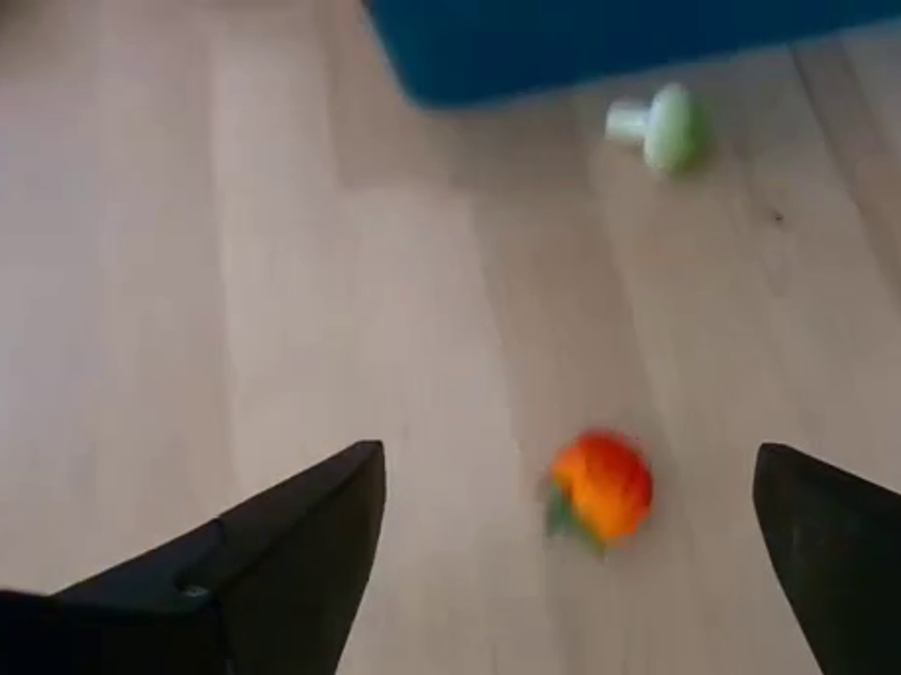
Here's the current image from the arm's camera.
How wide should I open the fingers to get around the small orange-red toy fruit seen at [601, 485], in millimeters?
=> 29 millimeters
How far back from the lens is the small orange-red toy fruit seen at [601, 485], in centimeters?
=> 17.8 centimeters
